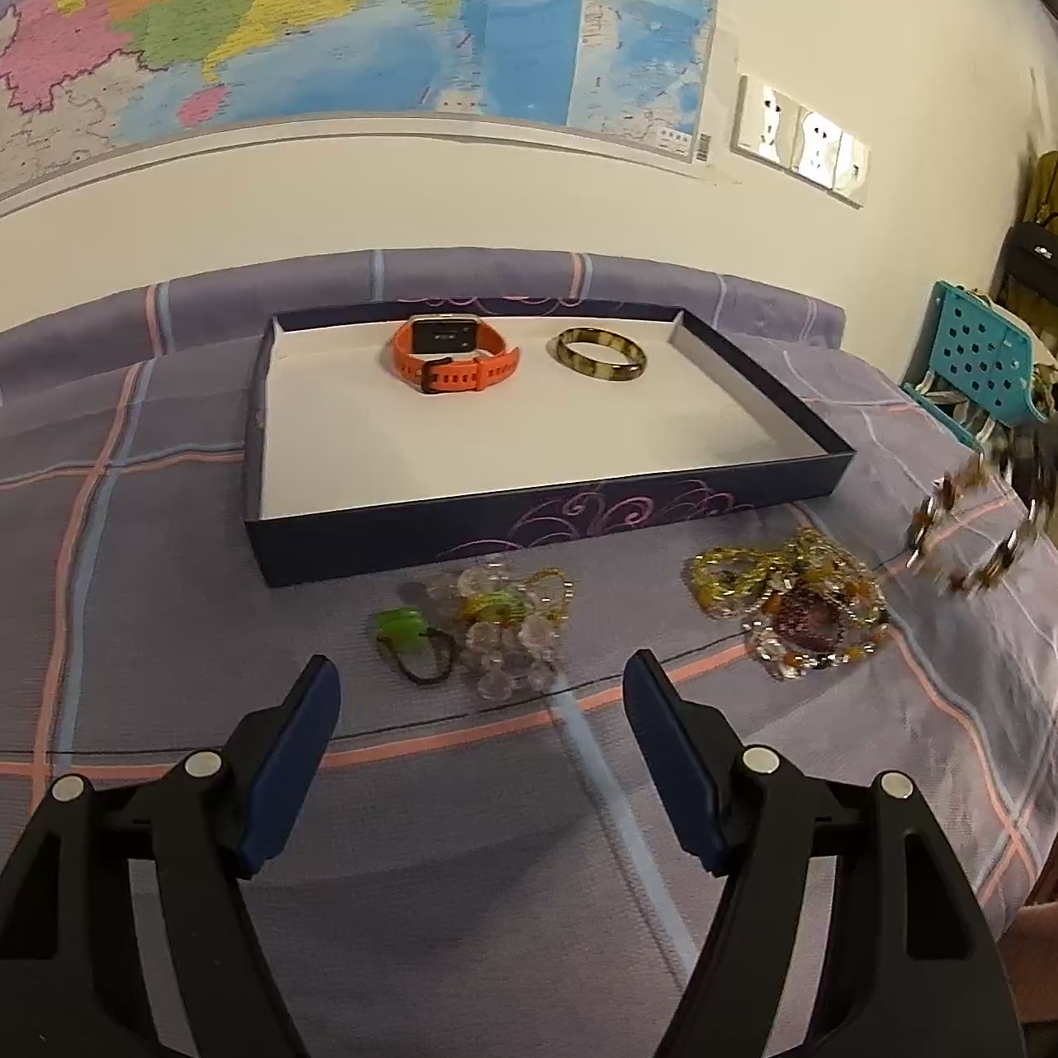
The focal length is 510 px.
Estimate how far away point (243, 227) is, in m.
0.29
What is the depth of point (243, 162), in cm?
26.1
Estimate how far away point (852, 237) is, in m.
0.44
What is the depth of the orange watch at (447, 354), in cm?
28.3
